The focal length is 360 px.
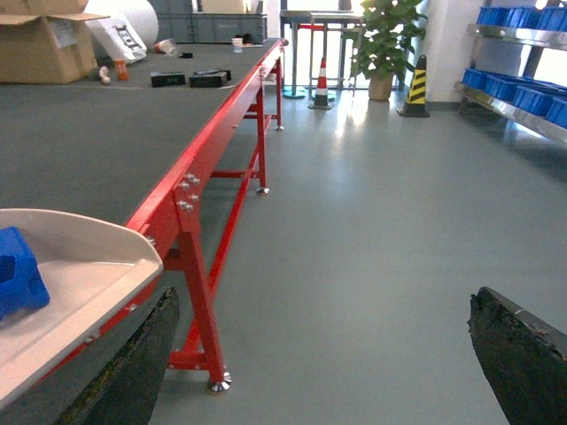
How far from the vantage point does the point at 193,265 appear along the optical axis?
2.704 feet

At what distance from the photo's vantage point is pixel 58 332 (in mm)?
251

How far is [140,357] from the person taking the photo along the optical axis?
0.078 meters

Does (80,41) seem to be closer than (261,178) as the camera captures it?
Yes

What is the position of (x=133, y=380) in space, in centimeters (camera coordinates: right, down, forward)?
(-3.4, 3.5, 7.6)

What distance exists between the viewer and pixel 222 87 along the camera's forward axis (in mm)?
1409

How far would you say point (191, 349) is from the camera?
1.138m

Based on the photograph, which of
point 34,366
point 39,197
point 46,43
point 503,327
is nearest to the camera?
point 503,327

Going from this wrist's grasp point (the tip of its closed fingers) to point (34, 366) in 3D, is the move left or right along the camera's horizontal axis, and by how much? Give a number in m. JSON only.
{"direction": "left", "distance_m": 0.175}

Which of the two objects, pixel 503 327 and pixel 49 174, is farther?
pixel 49 174

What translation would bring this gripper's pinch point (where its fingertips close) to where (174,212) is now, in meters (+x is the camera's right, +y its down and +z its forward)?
(-0.221, -0.038, 0.547)

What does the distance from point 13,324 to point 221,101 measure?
1.075 meters

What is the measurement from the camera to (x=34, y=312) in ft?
0.907

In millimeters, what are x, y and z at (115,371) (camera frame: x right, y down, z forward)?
(-34, 30, 70)

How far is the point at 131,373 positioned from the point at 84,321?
0.226m

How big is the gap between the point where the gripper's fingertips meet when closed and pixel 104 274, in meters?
0.278

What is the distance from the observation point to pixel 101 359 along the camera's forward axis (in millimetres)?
70

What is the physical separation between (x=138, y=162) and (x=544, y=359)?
2.678ft

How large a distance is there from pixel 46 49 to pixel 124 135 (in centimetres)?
82.1

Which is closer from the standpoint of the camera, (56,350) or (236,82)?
(56,350)

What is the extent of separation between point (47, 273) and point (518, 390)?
0.359 m

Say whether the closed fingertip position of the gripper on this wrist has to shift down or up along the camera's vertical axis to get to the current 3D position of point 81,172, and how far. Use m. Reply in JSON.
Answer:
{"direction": "up", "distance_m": 0.123}

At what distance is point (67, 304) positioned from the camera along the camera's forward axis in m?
0.286

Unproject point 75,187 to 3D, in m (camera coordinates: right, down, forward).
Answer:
(-0.409, -0.063, 0.672)

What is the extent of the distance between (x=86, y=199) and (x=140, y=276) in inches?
16.19

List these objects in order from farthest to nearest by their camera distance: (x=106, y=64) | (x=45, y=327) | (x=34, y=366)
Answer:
(x=106, y=64) → (x=45, y=327) → (x=34, y=366)

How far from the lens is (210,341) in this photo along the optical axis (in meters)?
0.996
